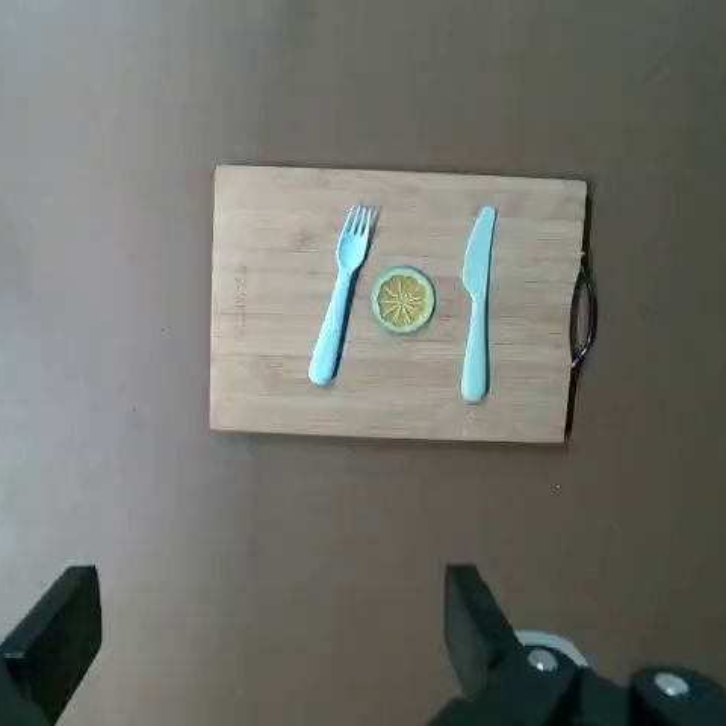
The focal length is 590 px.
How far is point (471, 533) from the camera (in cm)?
57.0
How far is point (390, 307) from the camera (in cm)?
53.6
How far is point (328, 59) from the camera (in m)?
0.52
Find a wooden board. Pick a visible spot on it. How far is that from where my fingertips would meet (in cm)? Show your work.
Where the fingertips would meet: pixel (277, 570), depth ≈ 15.6 cm
Wooden board: pixel (260, 380), depth ≈ 54.7 cm
Forward = object depth - fingertip depth = 54.7 - 15.6 = 39.1 cm
Right of the fingertips ≈ -3.6 cm
Down from the fingertips ≈ -4.1 cm
Distance = √(forward² + right² + down²) = √(39.1² + (-3.6)² + (-4.1)²) = 39.5 cm
